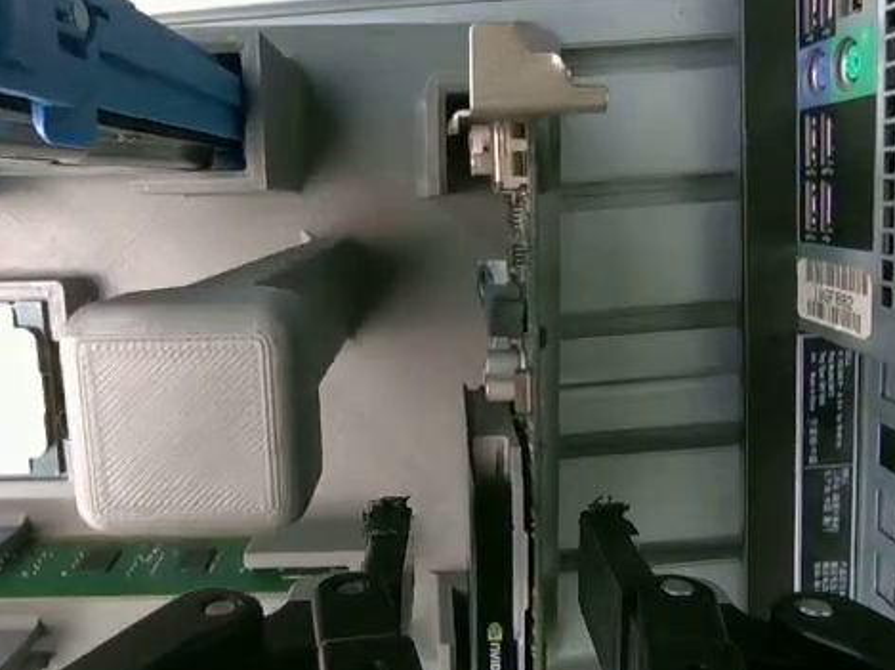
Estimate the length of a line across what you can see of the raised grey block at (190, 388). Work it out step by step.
Real size ≈ 3.0 cm
Edge pixels: (65, 388), (319, 388)
Size in the image = 319 − 65 = 254 px
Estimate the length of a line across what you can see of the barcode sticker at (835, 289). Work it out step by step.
Real size ≈ 1.8 cm
Edge pixels: (832, 329), (837, 264)
Size in the image = √((837 − 832)² + (329 − 264)²) = 65 px
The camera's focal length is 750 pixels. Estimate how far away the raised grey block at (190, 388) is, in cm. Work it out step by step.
Distance = focal length × real size ÷ size in the image = 750 × 3.0 ÷ 254 = 8.9 cm
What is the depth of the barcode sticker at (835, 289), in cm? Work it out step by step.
Distance = focal length × real size ÷ size in the image = 750 × 1.8 ÷ 65 = 20.8 cm
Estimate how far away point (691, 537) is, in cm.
24.8
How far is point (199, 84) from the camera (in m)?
0.15
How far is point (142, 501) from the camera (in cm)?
9.1
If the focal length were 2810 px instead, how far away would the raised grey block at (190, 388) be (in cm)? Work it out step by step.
Distance = focal length × real size ÷ size in the image = 2810 × 3.0 ÷ 254 = 33.2 cm
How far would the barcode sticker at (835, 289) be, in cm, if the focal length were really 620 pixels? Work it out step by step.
Distance = focal length × real size ÷ size in the image = 620 × 1.8 ÷ 65 = 17.2 cm
